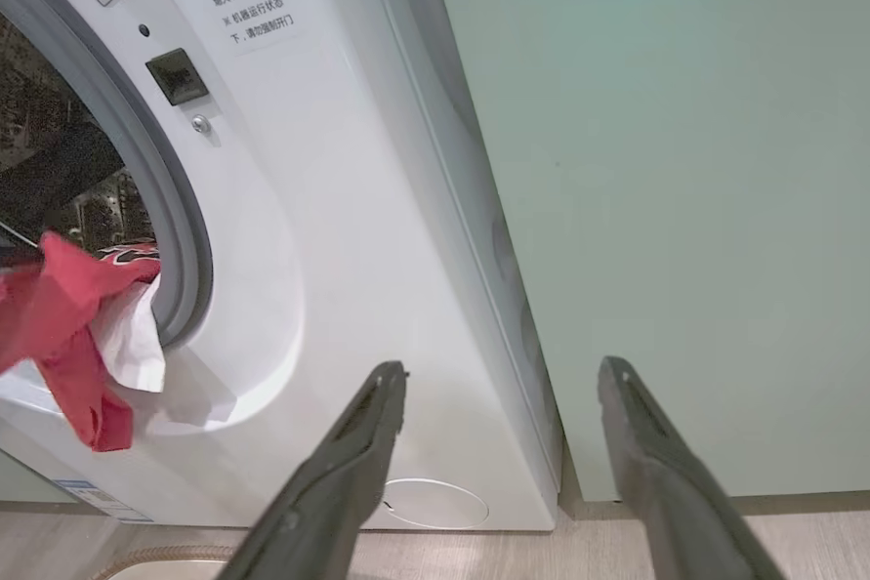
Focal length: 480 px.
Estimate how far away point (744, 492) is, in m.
0.395
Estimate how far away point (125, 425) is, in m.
0.400
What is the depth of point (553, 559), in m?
0.467
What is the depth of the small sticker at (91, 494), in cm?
60.8
